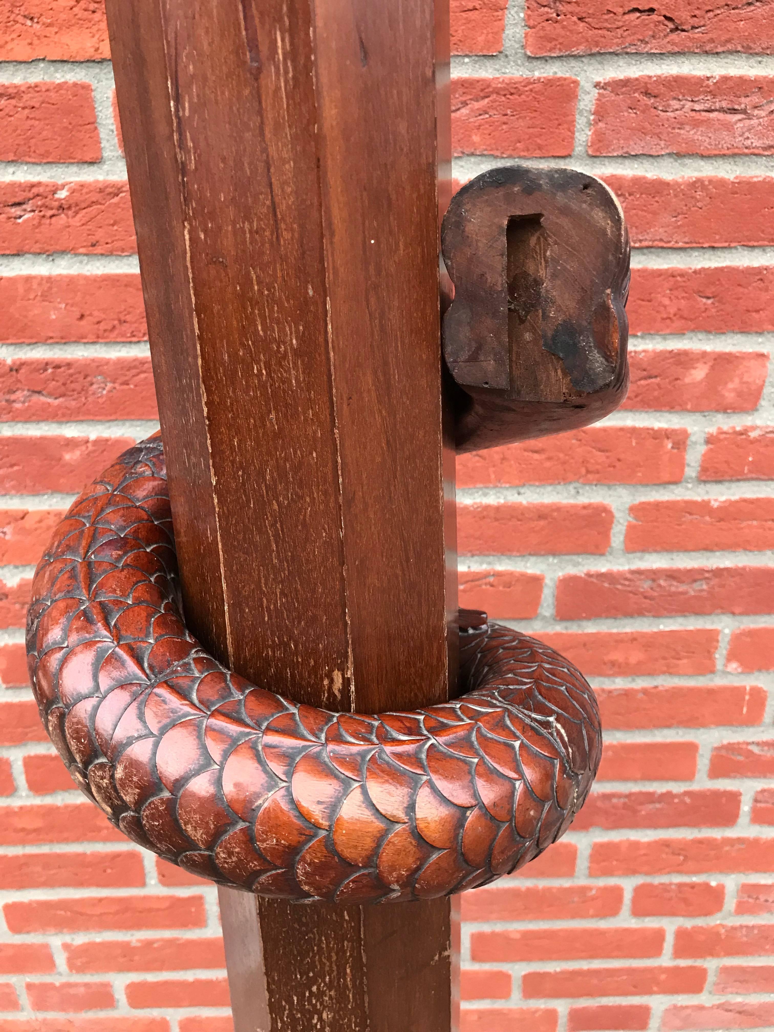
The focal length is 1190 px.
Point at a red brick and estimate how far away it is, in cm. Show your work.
Pixel: (581, 459)
Opposite edges: (457, 470), (684, 449)
Span in pixels = √((684 - 457)² + (470 - 449)²) = 228 px
Actual span ≈ 18.3 cm
Depth = focal length × actual span / span in pixels = 1190 × 18.3 / 228 = 95.5 cm
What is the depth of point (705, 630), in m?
1.015
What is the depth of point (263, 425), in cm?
44.1
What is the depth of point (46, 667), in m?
0.472
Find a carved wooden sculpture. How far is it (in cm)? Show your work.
Pixel: (312, 758)
Opposite edges: (178, 861), (626, 247)
Span in pixels = √((626 - 178)² + (861 - 247)²) = 760 px
Actual span ≈ 28.6 cm
Depth = focal length × actual span / span in pixels = 1190 × 28.6 / 760 = 44.8 cm
